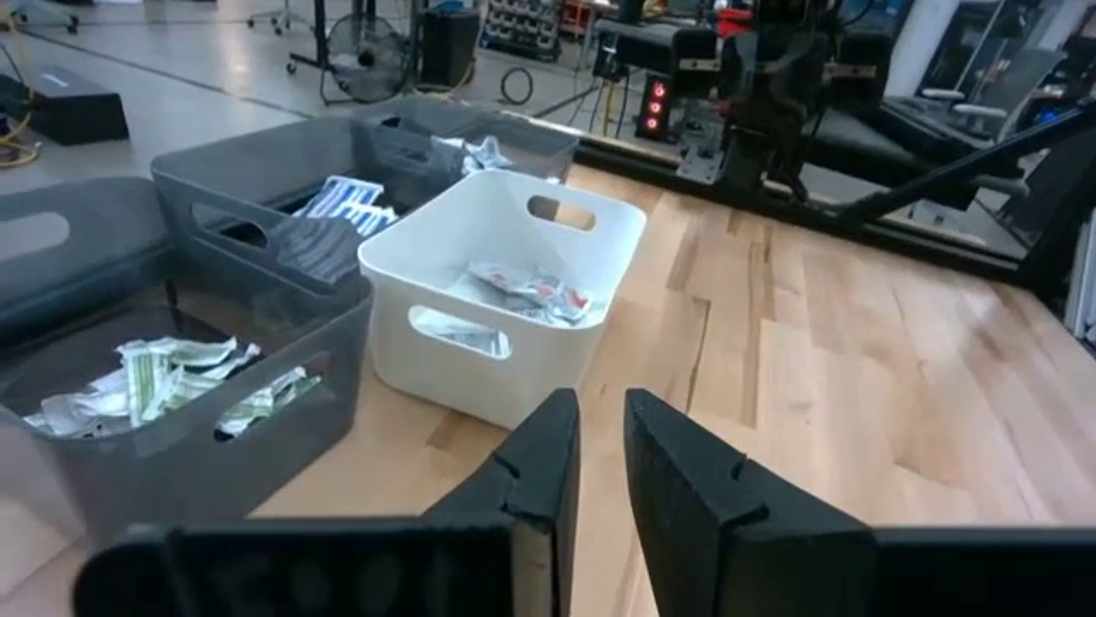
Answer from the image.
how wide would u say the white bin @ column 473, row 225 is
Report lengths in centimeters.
The white bin @ column 473, row 225 has a width of 12.9 centimeters.

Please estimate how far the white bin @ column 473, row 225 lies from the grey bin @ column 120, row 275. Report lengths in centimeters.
The straight-line distance between the white bin @ column 473, row 225 and the grey bin @ column 120, row 275 is 20.9 centimeters.

